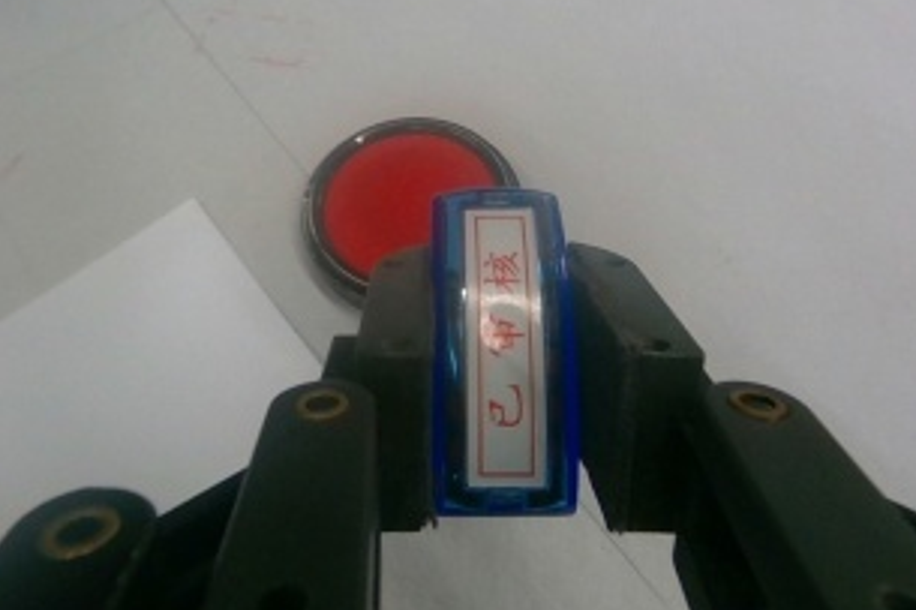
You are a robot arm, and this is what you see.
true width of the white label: 0.010 m
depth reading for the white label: 0.090 m
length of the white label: 0.041 m
